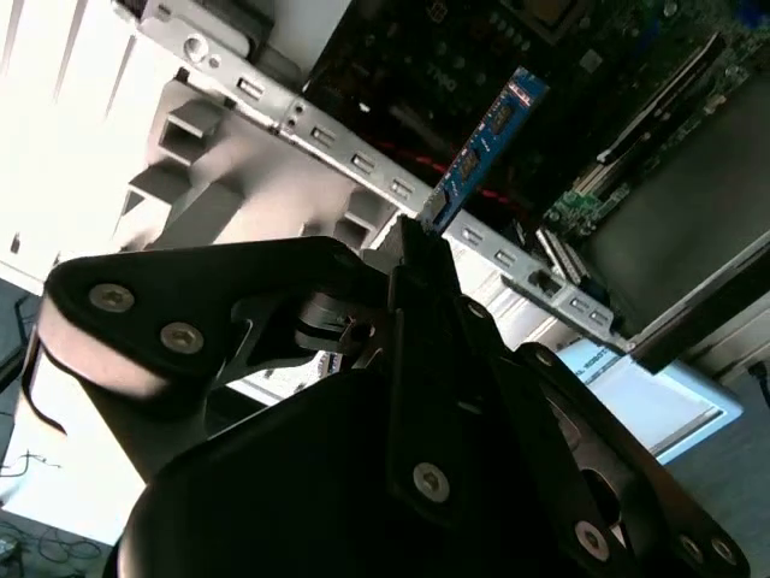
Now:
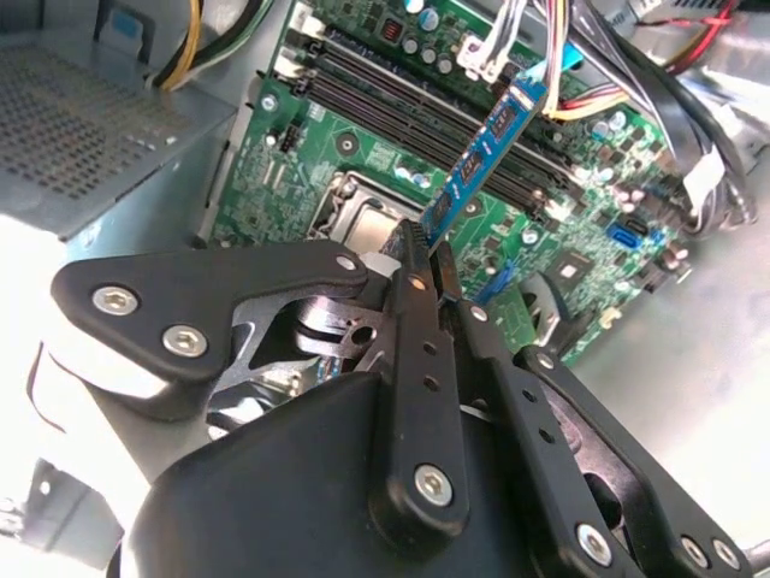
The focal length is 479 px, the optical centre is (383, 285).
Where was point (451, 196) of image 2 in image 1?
moved
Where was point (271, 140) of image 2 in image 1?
out of view
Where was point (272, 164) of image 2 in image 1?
out of view
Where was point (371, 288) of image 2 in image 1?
moved
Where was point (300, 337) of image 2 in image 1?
moved
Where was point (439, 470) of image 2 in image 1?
on the gripper
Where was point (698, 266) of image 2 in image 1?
out of view
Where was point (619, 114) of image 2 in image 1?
out of view
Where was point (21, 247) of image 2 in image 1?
out of view
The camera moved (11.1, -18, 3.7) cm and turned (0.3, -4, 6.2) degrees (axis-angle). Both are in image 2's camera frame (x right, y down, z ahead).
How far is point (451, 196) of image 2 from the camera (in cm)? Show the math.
Same point in image 1: it moved, so can't triangulate
Depth ~ 16.2 cm
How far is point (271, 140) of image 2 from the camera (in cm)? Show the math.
Same point in image 1: out of view, so can't triangulate
Depth ~ 23.8 cm
